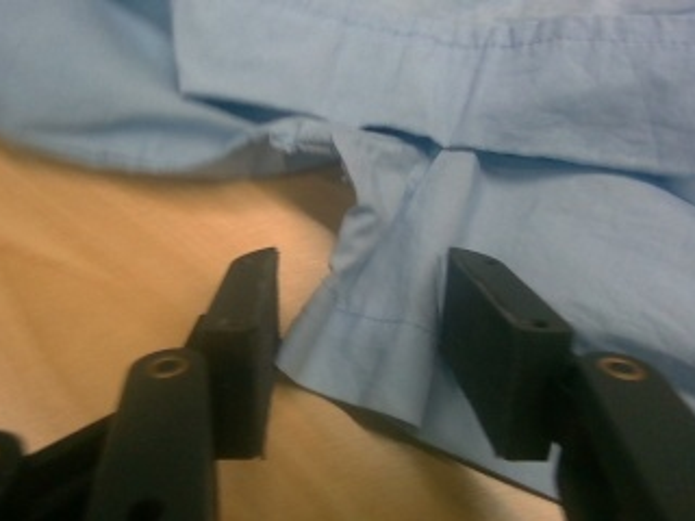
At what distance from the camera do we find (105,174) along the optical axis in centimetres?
11.9

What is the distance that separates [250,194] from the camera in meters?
0.11

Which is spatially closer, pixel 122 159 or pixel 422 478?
pixel 422 478

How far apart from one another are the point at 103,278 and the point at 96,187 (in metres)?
0.03

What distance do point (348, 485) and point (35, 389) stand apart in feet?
0.24

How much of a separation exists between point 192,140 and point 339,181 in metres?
0.04

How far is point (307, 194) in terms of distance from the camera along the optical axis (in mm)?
122

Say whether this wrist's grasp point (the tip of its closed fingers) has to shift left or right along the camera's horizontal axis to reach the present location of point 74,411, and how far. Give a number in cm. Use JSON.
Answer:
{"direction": "left", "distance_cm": 6.3}

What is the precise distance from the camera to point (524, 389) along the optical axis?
0.236ft

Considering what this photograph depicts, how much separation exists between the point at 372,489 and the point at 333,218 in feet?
0.21

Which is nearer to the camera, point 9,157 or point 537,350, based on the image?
point 537,350

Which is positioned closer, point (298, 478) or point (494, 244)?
point (298, 478)

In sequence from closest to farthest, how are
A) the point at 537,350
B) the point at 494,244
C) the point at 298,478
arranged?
the point at 537,350 → the point at 298,478 → the point at 494,244

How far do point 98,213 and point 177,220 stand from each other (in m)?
0.02

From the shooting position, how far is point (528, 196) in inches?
5.24

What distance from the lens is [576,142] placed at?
0.13 metres

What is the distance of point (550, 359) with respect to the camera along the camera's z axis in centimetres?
7.1

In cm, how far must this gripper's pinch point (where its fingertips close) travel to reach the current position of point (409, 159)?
3.8

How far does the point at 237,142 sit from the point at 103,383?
6.5 cm

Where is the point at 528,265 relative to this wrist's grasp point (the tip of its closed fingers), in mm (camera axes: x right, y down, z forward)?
(41, -5, 4)

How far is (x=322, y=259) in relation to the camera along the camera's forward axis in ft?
0.38

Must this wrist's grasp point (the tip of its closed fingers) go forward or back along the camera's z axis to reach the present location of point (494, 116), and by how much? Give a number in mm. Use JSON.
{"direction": "forward", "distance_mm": 20}

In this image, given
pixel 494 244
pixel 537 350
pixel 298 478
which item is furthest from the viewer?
pixel 494 244

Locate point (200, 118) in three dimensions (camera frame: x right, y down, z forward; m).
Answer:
(-0.037, -0.036, 0.118)

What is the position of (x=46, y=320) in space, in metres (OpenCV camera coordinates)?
(-0.073, 0.015, 0.110)

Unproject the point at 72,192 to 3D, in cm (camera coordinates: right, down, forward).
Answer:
(-7.6, -1.9, 12.5)

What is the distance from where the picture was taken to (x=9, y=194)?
12.4 cm
